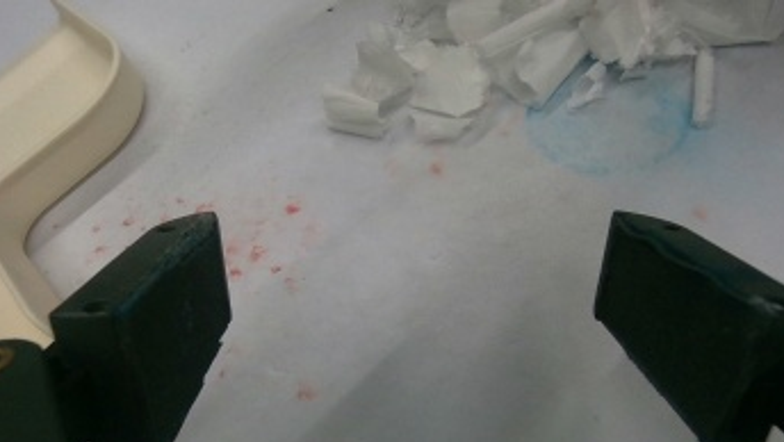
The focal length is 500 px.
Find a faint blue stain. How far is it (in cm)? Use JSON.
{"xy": [614, 137], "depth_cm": 14.2}
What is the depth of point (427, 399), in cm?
11.7
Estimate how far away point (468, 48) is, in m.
0.15
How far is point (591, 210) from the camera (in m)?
0.13
